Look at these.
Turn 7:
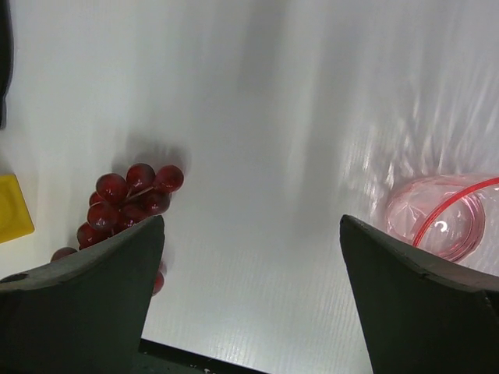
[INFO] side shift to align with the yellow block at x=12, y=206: left by 0.203 m
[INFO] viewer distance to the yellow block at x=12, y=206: 0.256 m
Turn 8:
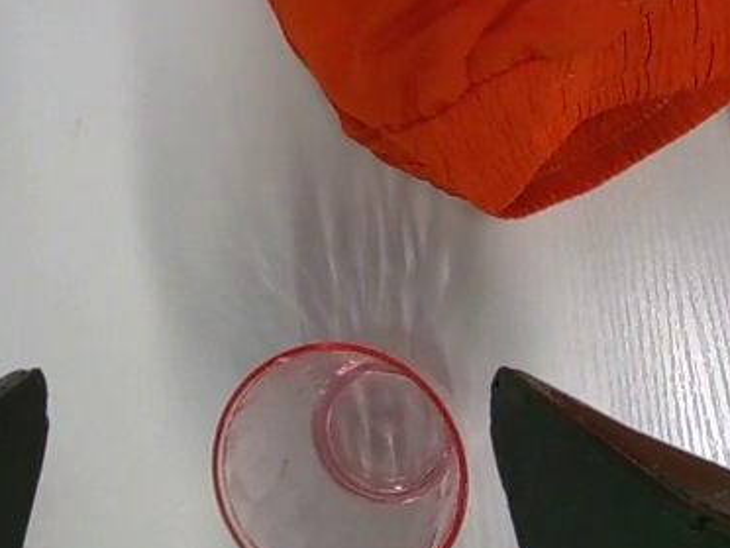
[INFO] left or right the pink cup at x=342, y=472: right
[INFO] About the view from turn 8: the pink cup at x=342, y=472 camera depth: 0.332 m
